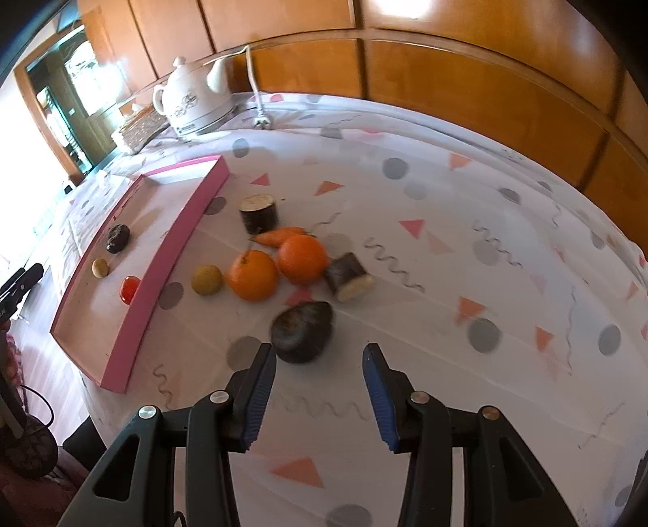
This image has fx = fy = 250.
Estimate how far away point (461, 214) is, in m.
0.226
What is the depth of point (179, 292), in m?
0.216
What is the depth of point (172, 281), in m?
0.223
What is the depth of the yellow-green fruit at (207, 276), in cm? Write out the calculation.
Actual size ≈ 2.7 cm
Opposite edges: (207, 264), (207, 296)
Size in pixels = 296 - 264 = 32 px
Depth = focal length × actual size / size in pixels = 250 × 2.7 / 32 = 21.1 cm
